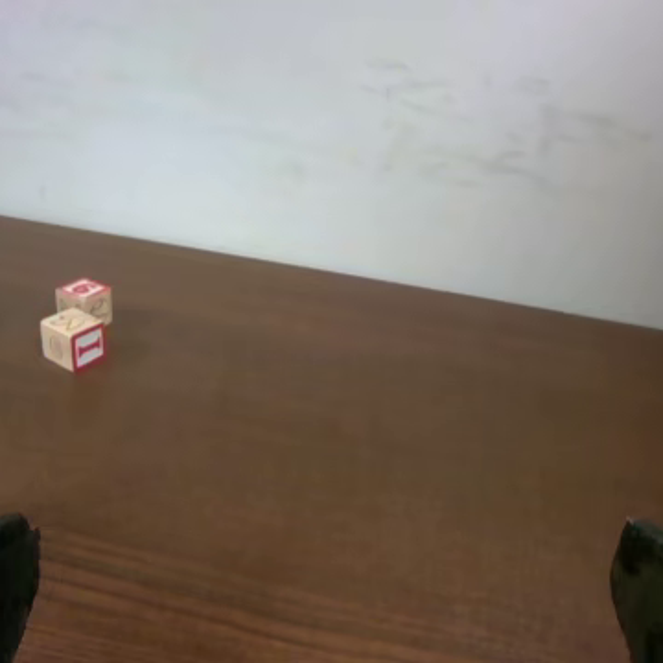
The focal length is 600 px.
Q1. In a selfie-style mirrored version of this photo, is the angled tan block located at column 72, row 328 on the right side?
A1. yes

Q2. Should someone behind the camera, looking the same way, grab the angled tan block located at column 72, row 328 with their right or left hand to avoid reaching across their body?
A2. left

